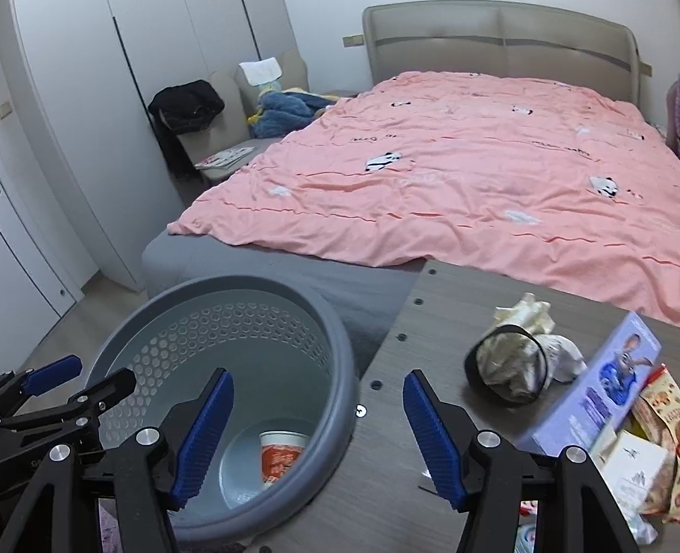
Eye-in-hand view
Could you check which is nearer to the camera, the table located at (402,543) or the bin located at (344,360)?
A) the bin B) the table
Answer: B
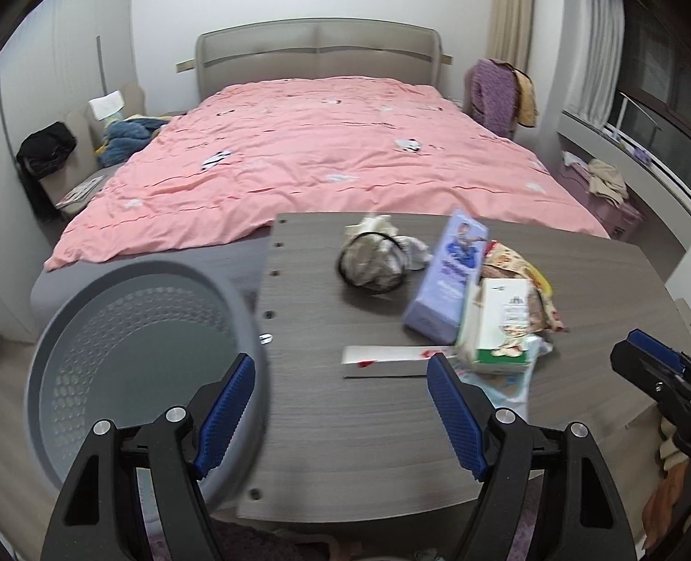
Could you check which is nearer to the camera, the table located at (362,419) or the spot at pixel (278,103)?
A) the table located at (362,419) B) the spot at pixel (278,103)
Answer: A
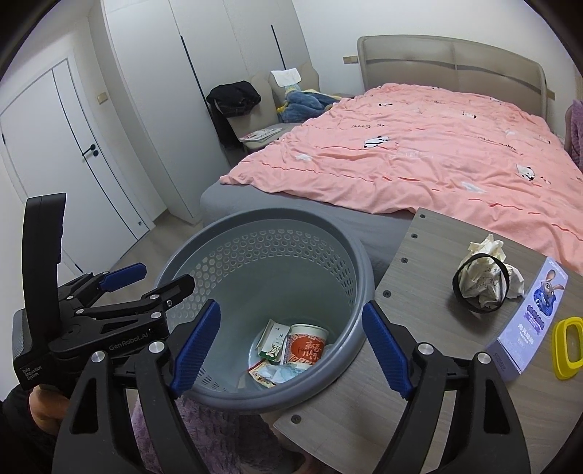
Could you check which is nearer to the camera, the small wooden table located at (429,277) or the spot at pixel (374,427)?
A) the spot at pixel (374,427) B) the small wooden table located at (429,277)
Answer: A
